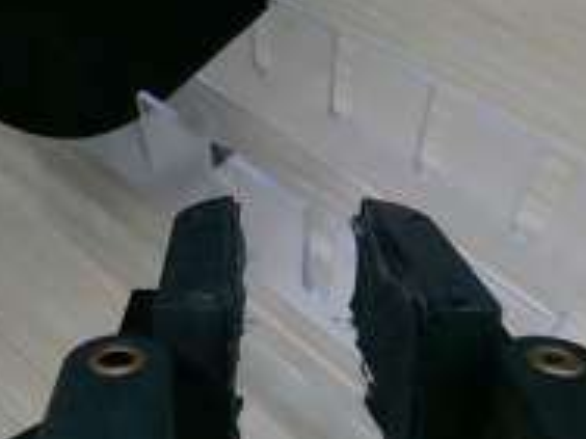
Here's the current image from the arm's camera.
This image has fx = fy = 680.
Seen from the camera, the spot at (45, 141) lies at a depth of 278 mm.
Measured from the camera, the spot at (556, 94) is 319 mm away.
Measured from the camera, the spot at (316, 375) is 232 mm away.
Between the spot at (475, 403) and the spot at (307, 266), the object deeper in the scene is the spot at (307, 266).
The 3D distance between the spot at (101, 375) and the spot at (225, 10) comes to 175 mm.
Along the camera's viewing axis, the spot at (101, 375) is 67 mm out.
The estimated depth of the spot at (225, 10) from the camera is 220 mm.
